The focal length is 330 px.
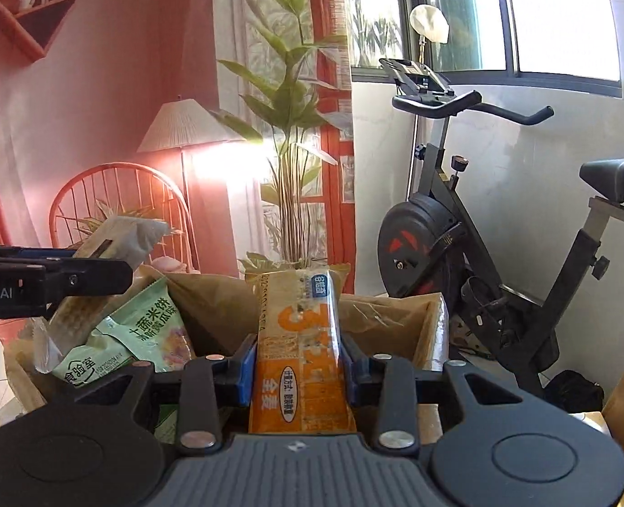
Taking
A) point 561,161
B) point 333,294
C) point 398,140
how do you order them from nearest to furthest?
point 333,294, point 561,161, point 398,140

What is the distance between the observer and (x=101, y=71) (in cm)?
62.3

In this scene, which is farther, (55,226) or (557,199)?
(557,199)

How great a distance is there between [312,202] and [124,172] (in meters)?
0.54

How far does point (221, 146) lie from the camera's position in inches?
32.61

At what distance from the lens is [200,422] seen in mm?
60

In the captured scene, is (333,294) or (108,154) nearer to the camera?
(333,294)

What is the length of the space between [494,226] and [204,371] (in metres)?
1.33

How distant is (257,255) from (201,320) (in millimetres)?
689

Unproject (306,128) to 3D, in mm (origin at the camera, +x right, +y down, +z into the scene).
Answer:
(-14, -351, 903)

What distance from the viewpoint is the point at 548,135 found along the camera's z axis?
0.85m

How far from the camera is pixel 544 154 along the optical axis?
2.915 feet

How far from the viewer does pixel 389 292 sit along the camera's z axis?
1.37 metres

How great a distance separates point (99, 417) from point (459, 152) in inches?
56.65

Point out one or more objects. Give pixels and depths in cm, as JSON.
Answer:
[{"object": "orange snack packet", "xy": [299, 355], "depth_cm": 11.5}, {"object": "cardboard box", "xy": [390, 319], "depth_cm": 23.7}]

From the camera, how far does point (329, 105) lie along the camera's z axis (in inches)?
35.68

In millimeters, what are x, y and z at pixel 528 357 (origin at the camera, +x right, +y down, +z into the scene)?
(622, 290, 787)

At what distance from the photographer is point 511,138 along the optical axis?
1.00 metres
